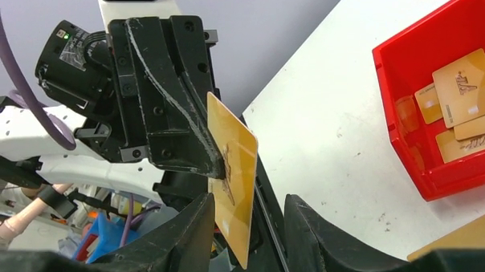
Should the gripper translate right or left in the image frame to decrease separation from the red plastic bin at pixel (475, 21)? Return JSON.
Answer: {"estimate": "right"}
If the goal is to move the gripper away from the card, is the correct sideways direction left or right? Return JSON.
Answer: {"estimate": "left"}
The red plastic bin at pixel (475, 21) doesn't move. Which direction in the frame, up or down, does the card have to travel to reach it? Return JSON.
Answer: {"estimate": "up"}
